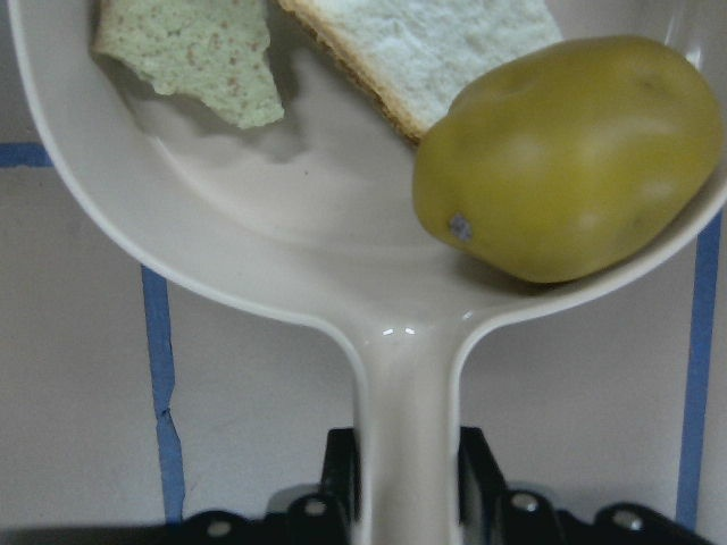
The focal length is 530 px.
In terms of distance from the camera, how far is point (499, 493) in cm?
12.0

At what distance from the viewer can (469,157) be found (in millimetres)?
133

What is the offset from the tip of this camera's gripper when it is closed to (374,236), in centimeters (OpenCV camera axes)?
(-0.9, -7.1, 3.6)

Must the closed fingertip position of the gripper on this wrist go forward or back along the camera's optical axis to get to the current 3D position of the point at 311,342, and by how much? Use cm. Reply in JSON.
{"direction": "forward", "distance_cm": 7.1}

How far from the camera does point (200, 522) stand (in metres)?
0.10

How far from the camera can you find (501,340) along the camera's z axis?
0.23 m

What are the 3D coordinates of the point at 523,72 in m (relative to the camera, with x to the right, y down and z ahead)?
(0.040, -0.051, 0.135)

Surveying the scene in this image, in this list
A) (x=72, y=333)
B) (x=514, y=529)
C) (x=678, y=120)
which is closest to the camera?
(x=514, y=529)

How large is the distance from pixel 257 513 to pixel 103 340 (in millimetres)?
104

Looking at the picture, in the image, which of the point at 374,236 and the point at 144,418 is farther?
the point at 144,418

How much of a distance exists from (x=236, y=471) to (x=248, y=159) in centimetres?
14.0

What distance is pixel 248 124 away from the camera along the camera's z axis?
0.18m

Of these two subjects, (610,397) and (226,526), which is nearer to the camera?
(226,526)

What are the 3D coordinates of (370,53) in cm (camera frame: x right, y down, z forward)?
(0.2, -6.7, 16.2)

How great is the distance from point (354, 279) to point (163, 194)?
70 millimetres

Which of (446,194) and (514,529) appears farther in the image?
(446,194)

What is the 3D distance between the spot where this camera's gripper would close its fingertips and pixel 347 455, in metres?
0.03

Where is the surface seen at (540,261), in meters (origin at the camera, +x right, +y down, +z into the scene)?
(0.044, -0.003, 0.134)

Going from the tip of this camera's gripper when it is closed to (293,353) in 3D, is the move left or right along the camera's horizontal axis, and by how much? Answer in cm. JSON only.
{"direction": "left", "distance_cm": 4.3}

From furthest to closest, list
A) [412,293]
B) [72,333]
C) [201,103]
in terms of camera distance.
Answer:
[72,333] > [201,103] > [412,293]

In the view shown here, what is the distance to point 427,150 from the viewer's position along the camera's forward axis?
144 mm

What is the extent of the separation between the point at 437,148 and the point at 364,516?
98mm

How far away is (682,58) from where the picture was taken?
0.430 feet

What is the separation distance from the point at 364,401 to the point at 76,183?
0.316 ft

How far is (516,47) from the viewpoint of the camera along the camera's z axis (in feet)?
0.54

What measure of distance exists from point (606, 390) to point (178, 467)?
0.641ft

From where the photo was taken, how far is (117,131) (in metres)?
0.17
